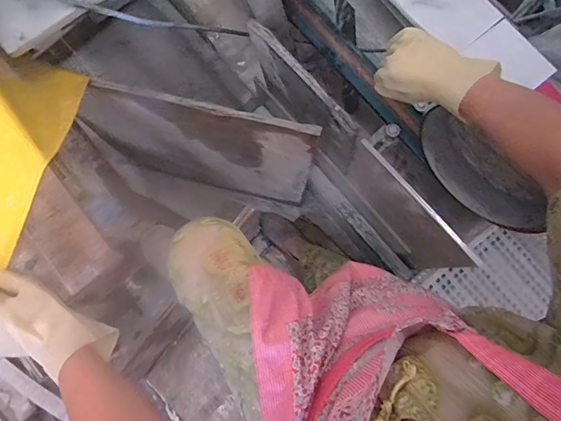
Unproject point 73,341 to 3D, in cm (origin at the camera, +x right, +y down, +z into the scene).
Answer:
(-21.9, 13.9, 40.3)

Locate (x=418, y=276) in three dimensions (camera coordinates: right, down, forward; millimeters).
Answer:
(378, 180, 1040)

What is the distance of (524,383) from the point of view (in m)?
0.222

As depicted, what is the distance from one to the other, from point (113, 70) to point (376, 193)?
1085mm

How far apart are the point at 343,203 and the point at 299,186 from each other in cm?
13.9

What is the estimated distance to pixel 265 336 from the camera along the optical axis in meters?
0.430

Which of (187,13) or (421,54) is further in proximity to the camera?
(187,13)

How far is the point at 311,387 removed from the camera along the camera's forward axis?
0.428 m

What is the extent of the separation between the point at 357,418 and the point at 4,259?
43.8 centimetres

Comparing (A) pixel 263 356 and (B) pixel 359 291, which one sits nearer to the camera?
(A) pixel 263 356

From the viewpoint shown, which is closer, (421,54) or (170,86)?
(421,54)

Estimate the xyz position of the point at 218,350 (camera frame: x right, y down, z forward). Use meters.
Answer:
(-0.071, 0.161, 0.437)

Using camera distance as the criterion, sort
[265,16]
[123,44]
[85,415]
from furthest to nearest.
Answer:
[123,44] > [265,16] > [85,415]

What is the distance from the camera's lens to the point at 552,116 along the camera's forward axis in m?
0.360

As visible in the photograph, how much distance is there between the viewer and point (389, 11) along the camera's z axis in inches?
21.71

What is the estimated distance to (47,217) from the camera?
47.0 centimetres

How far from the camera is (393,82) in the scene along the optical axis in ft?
1.682

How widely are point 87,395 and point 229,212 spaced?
111.0 centimetres

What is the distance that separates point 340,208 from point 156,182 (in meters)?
0.678

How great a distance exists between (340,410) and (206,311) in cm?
17.8

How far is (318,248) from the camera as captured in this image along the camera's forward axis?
3.407 ft

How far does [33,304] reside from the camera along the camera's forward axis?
0.415 m

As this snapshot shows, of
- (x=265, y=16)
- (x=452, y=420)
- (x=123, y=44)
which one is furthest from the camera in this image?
(x=123, y=44)
